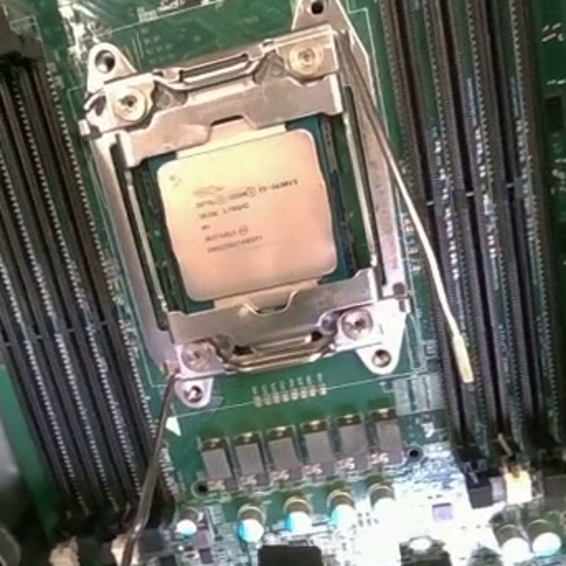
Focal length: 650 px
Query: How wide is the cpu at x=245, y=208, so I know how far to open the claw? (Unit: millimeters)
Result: Best guess: 43 mm.
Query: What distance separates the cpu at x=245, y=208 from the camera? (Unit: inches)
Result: Close to 6.7 in.
